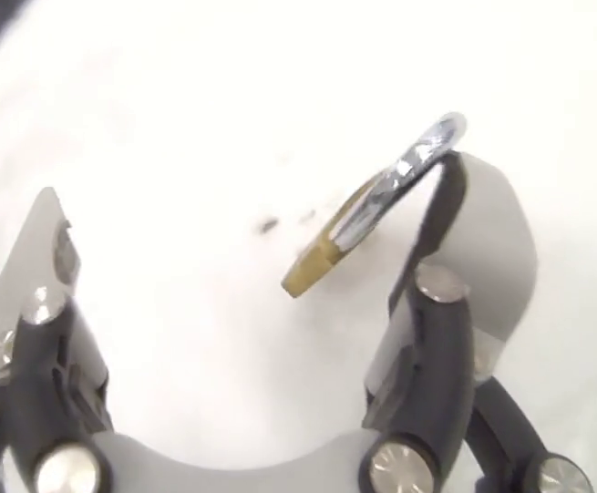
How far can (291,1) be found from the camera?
232 mm

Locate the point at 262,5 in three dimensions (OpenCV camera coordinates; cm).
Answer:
(-2.1, -14.0, 24.1)

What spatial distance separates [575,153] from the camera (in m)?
0.157

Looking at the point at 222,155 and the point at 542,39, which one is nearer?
the point at 542,39

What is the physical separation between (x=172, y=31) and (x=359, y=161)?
0.576 feet

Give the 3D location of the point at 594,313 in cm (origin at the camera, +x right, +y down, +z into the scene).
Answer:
(9.0, 2.0, 14.5)

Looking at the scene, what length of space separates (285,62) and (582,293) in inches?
6.49

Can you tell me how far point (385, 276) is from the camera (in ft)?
0.572

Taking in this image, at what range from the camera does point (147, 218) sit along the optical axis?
23.7cm

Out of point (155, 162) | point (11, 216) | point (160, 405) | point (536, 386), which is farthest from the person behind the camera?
point (11, 216)

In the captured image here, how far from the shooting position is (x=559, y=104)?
0.162 meters

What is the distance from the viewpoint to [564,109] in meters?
0.161

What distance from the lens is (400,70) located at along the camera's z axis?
0.630 ft

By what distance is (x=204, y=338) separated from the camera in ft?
0.664

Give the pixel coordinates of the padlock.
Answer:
[354,220]

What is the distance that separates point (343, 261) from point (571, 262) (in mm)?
77

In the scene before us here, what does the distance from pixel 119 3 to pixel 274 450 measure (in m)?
0.333

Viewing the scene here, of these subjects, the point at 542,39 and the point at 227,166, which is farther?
the point at 227,166
